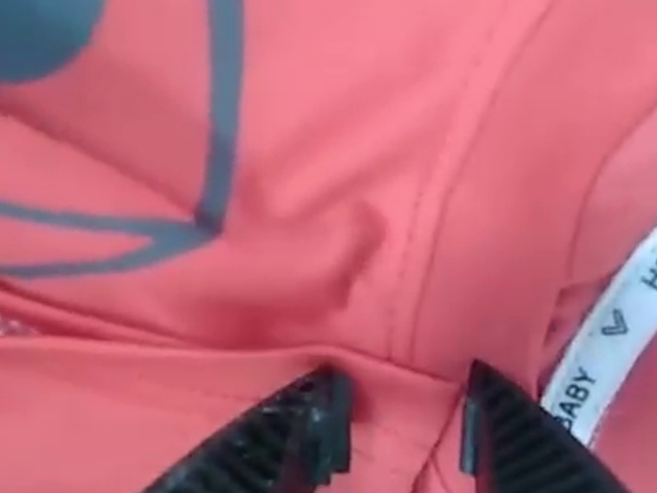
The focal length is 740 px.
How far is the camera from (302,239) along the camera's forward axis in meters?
0.115

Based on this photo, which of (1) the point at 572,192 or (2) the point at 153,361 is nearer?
(1) the point at 572,192

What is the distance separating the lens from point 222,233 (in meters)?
0.117

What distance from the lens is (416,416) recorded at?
0.129m

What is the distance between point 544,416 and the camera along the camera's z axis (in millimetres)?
108

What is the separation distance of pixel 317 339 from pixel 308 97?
41mm

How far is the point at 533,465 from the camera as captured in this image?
0.323 ft

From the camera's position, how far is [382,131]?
10.6 cm

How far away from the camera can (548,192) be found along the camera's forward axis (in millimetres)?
106

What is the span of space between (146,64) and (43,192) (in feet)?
0.087

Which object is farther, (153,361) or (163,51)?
(153,361)

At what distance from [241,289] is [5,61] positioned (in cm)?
4.6

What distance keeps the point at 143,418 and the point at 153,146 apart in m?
0.052

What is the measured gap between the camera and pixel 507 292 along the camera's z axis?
11.4cm

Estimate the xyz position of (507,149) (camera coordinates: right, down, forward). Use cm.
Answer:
(2.5, -1.4, 10.4)

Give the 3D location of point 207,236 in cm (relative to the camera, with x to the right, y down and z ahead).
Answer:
(-1.9, -0.1, 11.8)

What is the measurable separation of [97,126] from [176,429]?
5.6 centimetres

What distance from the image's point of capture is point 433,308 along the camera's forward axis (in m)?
0.116

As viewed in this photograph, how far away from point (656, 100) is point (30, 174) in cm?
9.1

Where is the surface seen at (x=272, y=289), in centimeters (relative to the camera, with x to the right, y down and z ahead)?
(-0.9, 0.7, 11.9)
